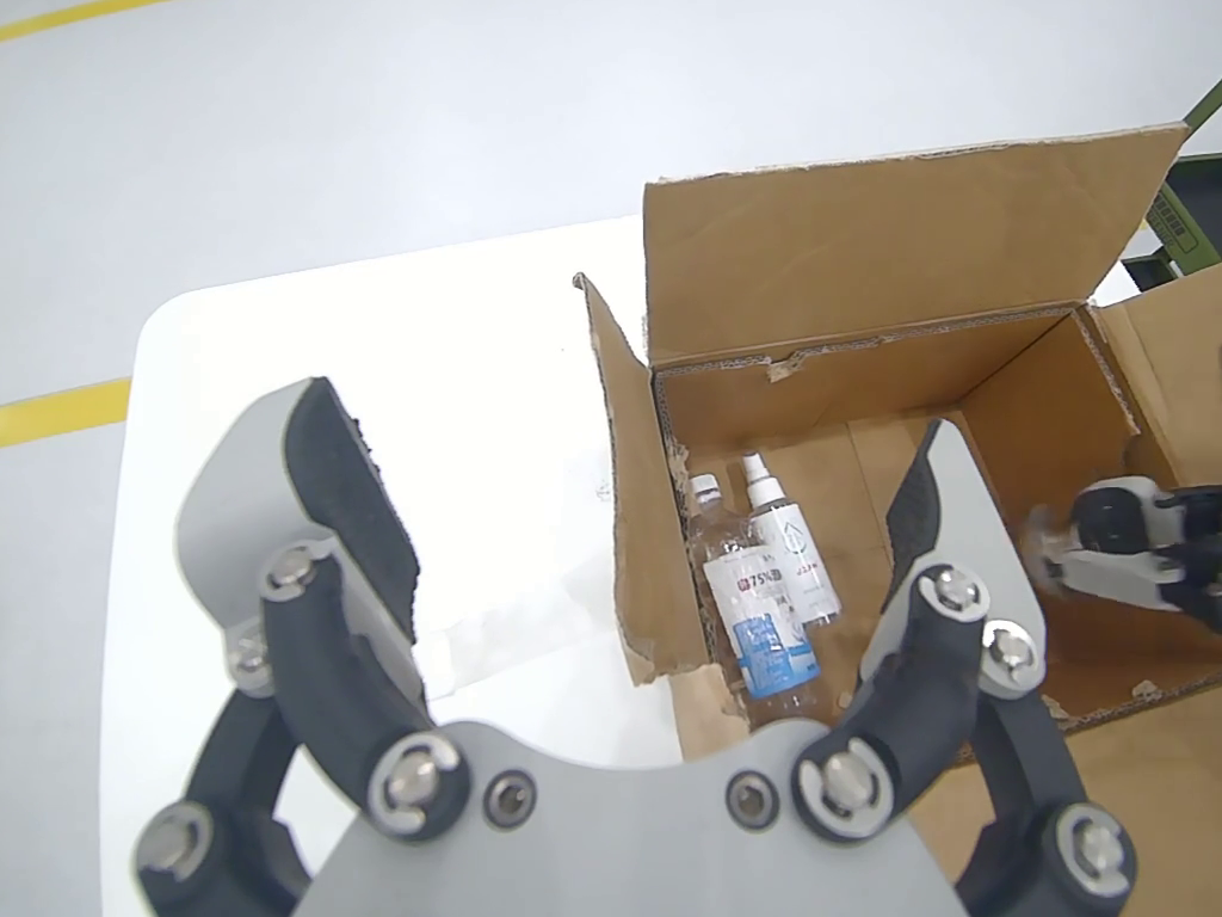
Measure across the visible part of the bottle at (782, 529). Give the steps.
True size ≈ 13.8 cm
Edge pixels: (747, 454), (826, 624)
Apparent size = √((826 - 747)² + (624 - 454)²) = 187 px
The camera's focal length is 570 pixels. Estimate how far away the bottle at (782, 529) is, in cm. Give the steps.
Depth = focal length × true size / apparent size = 570 × 13.8 / 187 = 42.1 cm
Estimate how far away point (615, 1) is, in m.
1.713
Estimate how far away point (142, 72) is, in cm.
151.8
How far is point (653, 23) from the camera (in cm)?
167.7
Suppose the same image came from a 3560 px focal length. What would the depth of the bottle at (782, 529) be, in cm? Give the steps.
Depth = focal length × true size / apparent size = 3560 × 13.8 / 187 = 262.7 cm
